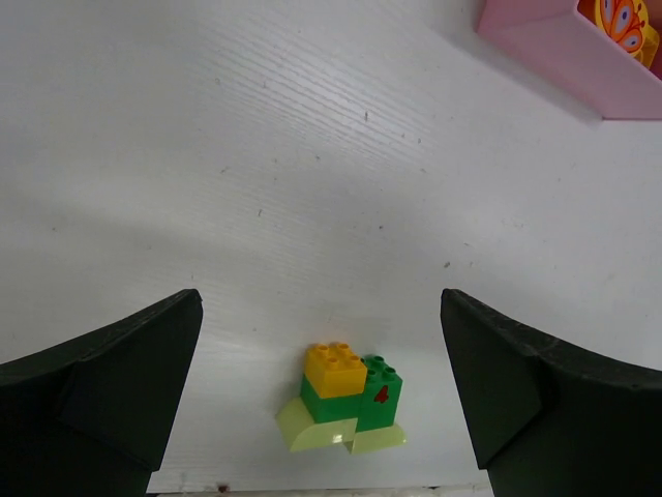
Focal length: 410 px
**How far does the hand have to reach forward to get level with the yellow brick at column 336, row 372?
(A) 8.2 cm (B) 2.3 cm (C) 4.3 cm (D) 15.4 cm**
B

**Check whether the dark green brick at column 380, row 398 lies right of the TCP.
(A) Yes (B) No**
A

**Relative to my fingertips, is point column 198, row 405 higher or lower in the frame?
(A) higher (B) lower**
B

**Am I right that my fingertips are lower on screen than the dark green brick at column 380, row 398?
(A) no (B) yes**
A

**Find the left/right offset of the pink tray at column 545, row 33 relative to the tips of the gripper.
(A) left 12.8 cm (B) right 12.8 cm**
B

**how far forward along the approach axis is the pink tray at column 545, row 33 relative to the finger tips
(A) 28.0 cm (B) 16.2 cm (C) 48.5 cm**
B

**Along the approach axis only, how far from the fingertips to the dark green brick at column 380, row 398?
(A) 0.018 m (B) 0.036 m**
A

